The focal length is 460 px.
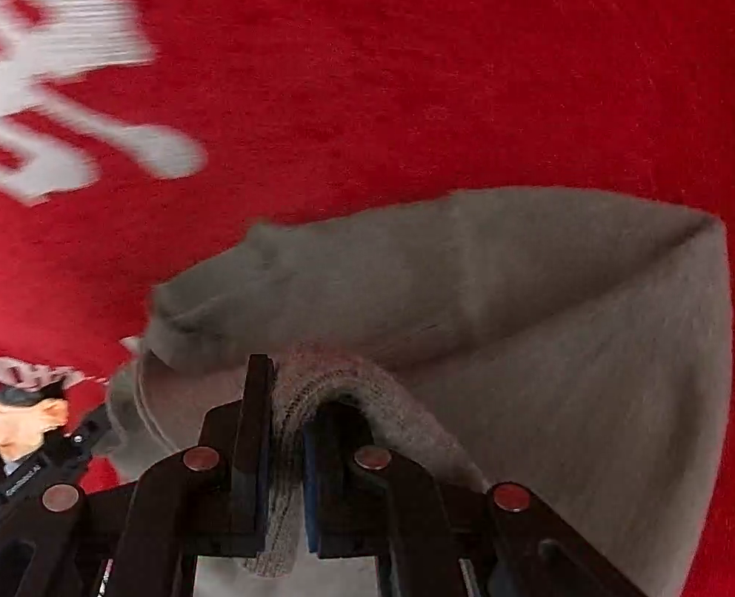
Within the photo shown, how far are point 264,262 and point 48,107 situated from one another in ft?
0.416

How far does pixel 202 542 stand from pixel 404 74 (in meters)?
0.132

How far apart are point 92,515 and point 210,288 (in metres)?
0.193

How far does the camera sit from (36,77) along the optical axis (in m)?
0.103

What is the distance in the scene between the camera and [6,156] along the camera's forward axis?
134mm

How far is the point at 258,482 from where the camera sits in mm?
78

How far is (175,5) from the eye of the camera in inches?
3.63

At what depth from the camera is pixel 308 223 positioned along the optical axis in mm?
201

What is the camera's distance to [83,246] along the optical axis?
0.690 feet

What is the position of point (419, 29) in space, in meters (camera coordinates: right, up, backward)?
(0.018, 0.074, -0.111)

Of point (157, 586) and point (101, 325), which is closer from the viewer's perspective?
point (157, 586)

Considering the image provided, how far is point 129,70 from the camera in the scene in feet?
0.360

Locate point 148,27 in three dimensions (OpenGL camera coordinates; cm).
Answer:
(-5.7, 7.3, -9.6)

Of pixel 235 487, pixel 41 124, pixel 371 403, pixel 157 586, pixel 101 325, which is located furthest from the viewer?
pixel 101 325

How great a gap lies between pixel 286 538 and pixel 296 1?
0.451ft

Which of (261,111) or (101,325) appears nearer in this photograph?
(261,111)

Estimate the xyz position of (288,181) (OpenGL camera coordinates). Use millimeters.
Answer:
(-31, 47, -176)

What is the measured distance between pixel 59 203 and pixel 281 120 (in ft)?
0.386

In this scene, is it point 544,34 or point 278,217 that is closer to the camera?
point 544,34

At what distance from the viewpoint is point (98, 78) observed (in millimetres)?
110

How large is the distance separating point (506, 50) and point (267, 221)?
0.131 meters

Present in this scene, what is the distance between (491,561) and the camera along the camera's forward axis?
0.069m

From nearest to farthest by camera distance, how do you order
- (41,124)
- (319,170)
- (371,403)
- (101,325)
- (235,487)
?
(235,487), (371,403), (41,124), (319,170), (101,325)
